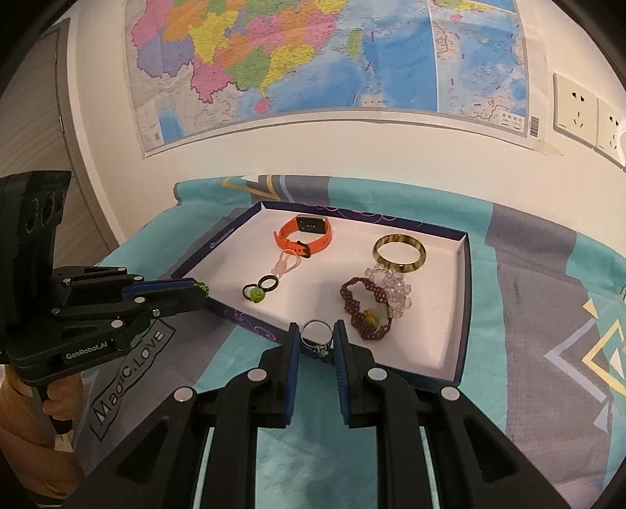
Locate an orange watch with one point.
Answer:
(305, 235)

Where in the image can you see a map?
[313, 59]

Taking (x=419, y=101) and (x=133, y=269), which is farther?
(x=133, y=269)

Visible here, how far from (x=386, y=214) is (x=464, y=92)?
0.727 ft

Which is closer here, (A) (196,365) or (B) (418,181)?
(A) (196,365)

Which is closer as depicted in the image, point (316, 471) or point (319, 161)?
point (316, 471)

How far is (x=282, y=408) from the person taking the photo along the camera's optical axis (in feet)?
0.224

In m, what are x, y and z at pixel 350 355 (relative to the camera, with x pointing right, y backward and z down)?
(0.014, -0.091, 0.034)

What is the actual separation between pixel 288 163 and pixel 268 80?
157 mm

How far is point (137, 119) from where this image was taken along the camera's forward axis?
46.6 centimetres

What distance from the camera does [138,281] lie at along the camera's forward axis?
0.141 m

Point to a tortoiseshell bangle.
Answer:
(400, 253)

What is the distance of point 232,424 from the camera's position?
0.055 meters

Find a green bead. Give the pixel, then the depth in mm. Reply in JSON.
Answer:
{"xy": [258, 290], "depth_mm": 241}

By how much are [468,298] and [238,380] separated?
0.188 m

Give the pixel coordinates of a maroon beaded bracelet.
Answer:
(364,309)

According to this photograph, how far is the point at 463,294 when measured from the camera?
195 mm

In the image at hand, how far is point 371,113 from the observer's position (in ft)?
0.915

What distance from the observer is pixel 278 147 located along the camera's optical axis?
37.9cm

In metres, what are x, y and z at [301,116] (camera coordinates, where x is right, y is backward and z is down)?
(-0.020, -0.323, -0.245)

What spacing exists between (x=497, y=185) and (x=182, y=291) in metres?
0.390

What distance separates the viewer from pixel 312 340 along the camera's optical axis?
0.122 meters

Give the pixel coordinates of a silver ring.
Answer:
(318, 338)
